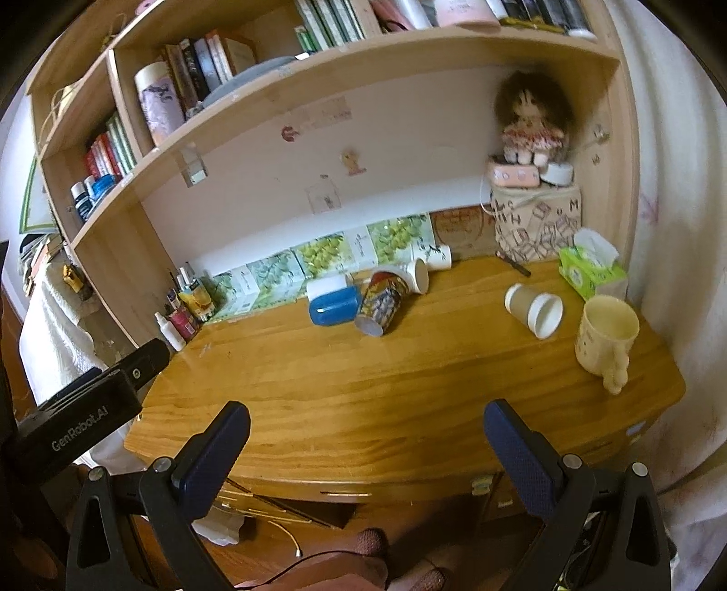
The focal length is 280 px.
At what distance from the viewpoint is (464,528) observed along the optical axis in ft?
2.431

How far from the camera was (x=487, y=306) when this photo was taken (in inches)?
18.89

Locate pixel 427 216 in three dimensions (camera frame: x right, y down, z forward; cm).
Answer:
(14.4, -25.3, 63.6)

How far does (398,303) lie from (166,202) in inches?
28.57

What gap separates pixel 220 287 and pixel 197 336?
0.175 meters

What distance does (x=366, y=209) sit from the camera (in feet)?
2.091

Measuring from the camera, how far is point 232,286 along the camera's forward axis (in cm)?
80.0

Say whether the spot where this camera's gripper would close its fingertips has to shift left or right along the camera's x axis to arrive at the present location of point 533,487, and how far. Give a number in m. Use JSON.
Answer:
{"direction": "right", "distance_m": 0.051}

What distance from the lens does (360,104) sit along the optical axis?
0.474 meters

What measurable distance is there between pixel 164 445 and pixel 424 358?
21.69 inches

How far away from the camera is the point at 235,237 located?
69.5cm

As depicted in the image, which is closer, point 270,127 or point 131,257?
point 270,127

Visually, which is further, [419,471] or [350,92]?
[350,92]

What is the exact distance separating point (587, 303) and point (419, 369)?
273 millimetres

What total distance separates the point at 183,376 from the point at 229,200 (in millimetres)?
470

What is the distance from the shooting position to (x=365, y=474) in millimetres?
315

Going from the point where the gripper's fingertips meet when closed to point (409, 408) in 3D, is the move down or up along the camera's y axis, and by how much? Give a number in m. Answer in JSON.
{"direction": "down", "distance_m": 0.085}

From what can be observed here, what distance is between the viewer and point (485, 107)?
44.7cm

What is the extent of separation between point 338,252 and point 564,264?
0.542 m

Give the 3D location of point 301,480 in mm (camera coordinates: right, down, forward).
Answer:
(-90, 215, 328)

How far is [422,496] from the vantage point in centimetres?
33.6

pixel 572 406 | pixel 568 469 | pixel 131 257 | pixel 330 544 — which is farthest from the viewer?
pixel 330 544

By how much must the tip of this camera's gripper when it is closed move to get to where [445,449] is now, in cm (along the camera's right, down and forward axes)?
(9.4, 12.2, 18.2)

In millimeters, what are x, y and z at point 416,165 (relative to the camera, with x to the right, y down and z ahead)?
(110, -353, 561)

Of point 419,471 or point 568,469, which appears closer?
point 568,469

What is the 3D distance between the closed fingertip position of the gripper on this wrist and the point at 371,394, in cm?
29.1

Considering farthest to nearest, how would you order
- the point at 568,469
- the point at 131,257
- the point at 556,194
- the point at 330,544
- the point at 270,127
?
the point at 330,544
the point at 131,257
the point at 270,127
the point at 556,194
the point at 568,469
